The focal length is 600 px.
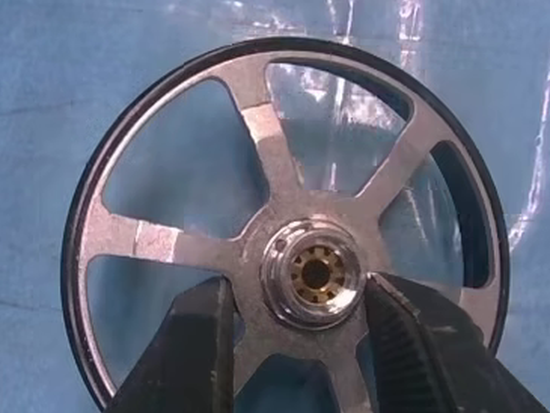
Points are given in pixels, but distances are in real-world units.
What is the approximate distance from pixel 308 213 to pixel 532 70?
0.082m

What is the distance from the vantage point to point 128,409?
0.221 feet

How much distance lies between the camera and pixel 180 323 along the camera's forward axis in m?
0.080

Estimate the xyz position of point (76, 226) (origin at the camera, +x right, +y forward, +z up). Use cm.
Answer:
(-3.4, 10.1, -0.4)

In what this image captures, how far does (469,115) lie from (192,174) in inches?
2.69

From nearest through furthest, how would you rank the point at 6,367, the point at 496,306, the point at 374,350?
the point at 374,350 < the point at 496,306 < the point at 6,367

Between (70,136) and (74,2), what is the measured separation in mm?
37

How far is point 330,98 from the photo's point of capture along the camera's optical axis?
0.495 ft

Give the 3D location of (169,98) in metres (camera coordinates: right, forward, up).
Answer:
(-0.019, 0.105, 0.019)

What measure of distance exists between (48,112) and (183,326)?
0.092m

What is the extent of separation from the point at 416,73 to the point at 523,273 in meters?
0.054

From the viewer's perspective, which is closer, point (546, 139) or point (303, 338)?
point (303, 338)

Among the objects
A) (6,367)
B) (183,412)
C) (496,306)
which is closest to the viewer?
(183,412)

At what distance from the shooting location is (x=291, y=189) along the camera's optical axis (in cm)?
10.5

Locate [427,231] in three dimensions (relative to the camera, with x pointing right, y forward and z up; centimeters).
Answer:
(3.6, 14.2, -0.6)

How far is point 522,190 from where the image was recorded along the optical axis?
0.144 m

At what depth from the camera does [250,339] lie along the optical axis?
0.322ft

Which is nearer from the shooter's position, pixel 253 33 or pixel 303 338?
pixel 303 338

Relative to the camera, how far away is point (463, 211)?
12.0 centimetres

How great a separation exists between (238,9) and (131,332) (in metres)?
0.085

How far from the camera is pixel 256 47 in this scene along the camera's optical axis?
0.349 ft

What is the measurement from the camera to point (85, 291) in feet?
0.331

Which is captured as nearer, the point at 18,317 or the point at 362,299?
the point at 362,299
